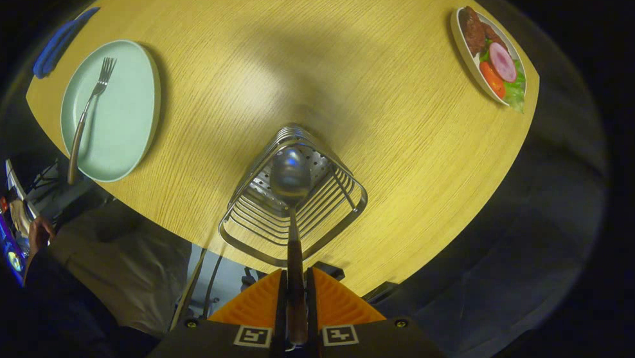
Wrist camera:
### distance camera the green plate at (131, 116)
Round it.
Approximately 7 in.

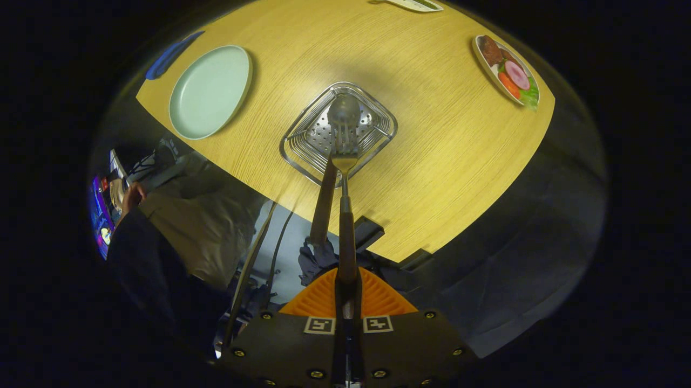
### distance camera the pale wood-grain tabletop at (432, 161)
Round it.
Approximately 10 in.

